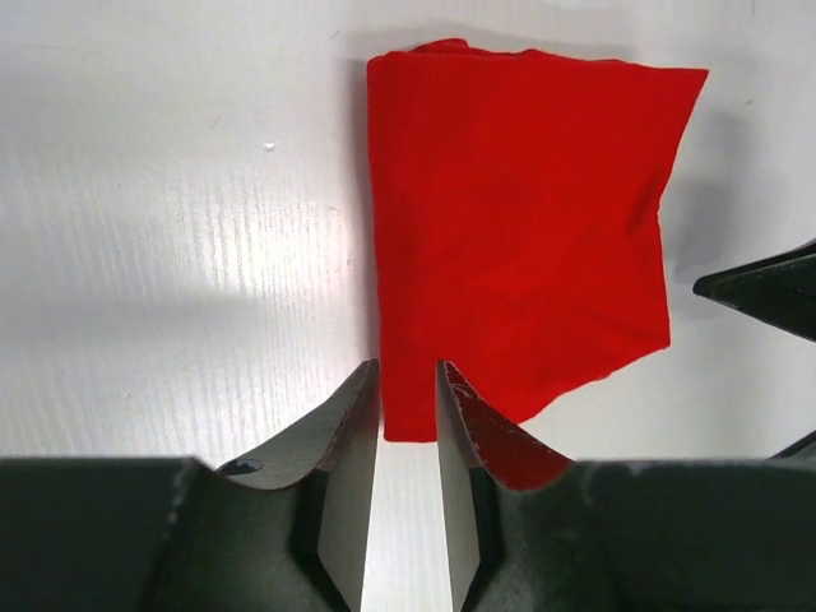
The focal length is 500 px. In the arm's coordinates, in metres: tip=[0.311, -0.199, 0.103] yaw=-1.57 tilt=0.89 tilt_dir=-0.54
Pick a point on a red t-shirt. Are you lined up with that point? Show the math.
Red t-shirt: at (518, 218)
Spot straight below the gripper: (300, 326)
Gap right in the image ≈ 0.088 m
Gap up in the image ≈ 0.048 m
Image right, in the arm's axes = (cos(yaw), sin(yaw)) = (cos(-1.57), sin(-1.57)) = (0.001, -1.000)
Image up, in the arm's axes = (-sin(yaw), cos(yaw)) = (1.000, 0.001)
Move = gap right × image right + gap up × image up = 0.088 × (0.001, -1.000) + 0.048 × (1.000, 0.001) = (0.048, -0.088) m
Goal = tip + move = (0.311, -0.199) + (0.048, -0.088) = (0.359, -0.287) m
Distance to move = √(0.048² + (-0.088)²) = 0.100 m
Lined up (within 0.02 m)? 0.100 ≥ 0.02, so no
